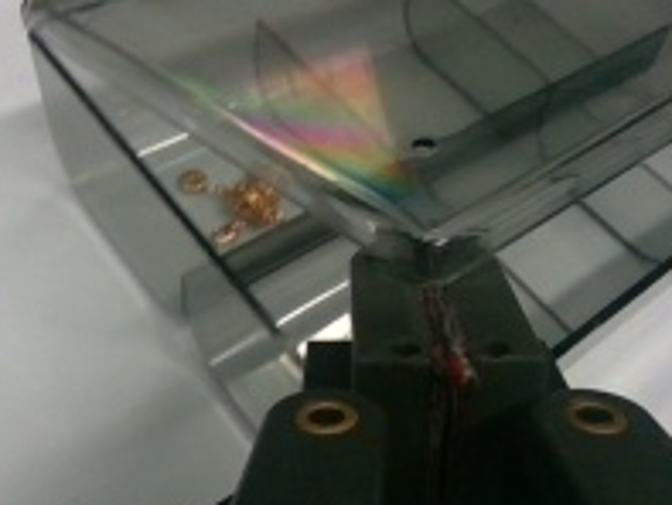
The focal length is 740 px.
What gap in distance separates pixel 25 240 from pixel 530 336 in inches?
5.62

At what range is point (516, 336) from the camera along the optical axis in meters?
0.081

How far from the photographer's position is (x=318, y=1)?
8.36 inches

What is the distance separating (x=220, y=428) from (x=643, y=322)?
117mm

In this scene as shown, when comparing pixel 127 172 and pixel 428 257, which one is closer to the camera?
pixel 428 257

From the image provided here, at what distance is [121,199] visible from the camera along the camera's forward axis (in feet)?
0.541

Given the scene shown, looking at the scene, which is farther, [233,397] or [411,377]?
[233,397]

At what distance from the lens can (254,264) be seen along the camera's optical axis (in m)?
0.181

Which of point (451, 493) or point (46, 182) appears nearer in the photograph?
point (451, 493)

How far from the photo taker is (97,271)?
0.182m

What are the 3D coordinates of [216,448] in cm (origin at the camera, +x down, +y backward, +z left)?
(4.3, -16.0, 2.6)

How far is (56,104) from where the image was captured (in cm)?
16.8

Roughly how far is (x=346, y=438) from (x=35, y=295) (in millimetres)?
129

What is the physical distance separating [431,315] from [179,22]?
12.9 cm

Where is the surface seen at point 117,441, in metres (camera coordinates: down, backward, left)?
(0.041, -0.158, 0.047)

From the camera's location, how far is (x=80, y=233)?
0.188m

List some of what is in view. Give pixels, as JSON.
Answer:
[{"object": "lid", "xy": [513, 22]}]

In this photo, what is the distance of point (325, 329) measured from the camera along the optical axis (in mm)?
180
